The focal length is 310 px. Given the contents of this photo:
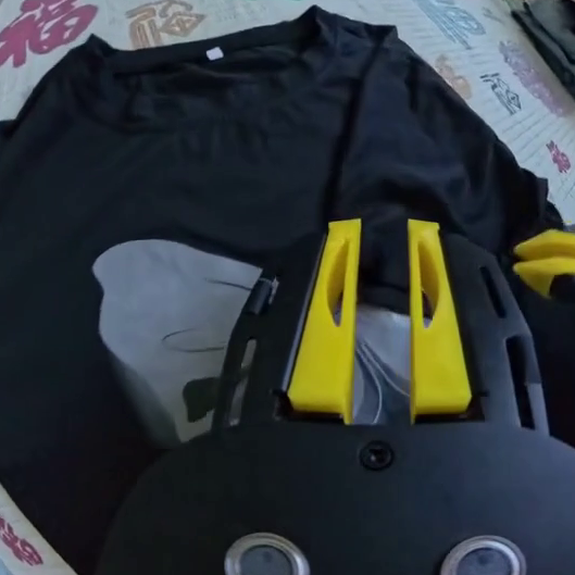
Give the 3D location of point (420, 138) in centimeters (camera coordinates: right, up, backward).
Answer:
(14.3, 16.5, -29.0)

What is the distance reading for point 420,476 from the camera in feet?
0.16

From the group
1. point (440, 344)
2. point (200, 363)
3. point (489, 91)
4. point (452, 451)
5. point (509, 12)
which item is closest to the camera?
point (452, 451)

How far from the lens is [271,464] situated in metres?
0.06

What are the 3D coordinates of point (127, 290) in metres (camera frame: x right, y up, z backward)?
(-0.132, -0.008, -0.244)

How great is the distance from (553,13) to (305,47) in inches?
30.89

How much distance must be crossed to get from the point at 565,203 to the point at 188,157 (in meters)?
0.53

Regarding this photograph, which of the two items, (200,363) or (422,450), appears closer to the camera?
(422,450)

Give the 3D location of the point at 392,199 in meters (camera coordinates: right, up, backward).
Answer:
(0.100, 0.084, -0.274)

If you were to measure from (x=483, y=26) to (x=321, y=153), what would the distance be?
57.7cm

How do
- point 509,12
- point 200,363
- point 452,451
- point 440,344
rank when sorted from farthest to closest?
point 509,12 > point 200,363 > point 440,344 > point 452,451

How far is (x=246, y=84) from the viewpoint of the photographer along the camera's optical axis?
0.28 m

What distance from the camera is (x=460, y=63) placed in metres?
0.34

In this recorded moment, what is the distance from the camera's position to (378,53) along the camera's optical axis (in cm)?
29.7

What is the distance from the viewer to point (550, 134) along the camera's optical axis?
1.165ft

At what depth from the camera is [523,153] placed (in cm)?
32.9

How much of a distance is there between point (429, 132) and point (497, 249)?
0.16 metres

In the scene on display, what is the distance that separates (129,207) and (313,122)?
7.57 inches

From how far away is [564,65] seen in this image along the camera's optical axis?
0.39 m

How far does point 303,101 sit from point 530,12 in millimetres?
823

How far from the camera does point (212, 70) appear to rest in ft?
0.89

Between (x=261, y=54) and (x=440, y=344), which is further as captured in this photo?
(x=261, y=54)
